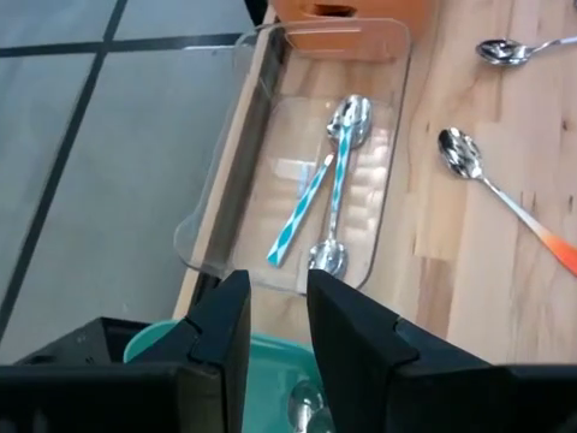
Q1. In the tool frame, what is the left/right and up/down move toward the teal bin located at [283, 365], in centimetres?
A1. right 2.8, down 20.3

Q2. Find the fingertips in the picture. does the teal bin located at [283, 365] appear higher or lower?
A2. lower

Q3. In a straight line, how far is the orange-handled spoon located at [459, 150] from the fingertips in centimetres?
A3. 33.4

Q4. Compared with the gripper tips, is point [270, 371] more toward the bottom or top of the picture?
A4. bottom

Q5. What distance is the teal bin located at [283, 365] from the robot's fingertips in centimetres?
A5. 29.2

